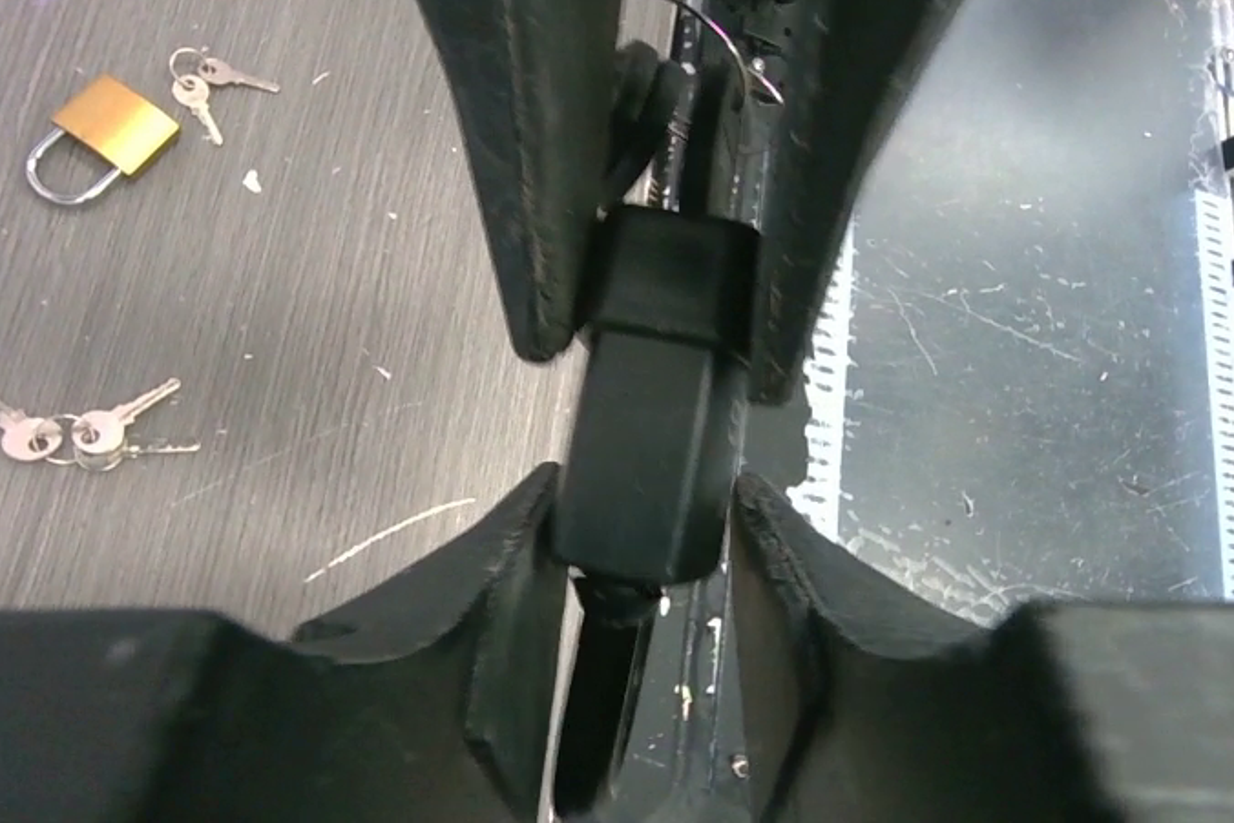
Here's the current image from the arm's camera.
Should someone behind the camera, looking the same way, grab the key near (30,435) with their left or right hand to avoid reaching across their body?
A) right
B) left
B
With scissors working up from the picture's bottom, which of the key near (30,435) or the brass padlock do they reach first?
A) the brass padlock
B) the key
B
